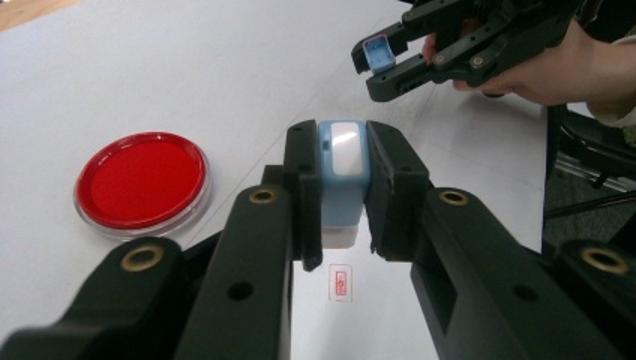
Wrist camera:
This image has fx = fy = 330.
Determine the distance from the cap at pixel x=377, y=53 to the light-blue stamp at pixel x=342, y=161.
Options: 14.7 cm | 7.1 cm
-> 14.7 cm
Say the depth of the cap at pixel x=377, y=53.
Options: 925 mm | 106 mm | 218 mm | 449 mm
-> 218 mm
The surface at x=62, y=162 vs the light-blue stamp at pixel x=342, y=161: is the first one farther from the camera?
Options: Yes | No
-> Yes
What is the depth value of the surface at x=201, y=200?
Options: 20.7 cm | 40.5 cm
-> 20.7 cm
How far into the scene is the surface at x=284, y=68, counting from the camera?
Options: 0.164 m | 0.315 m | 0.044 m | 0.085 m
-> 0.315 m
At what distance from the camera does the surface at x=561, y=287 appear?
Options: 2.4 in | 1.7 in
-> 2.4 in
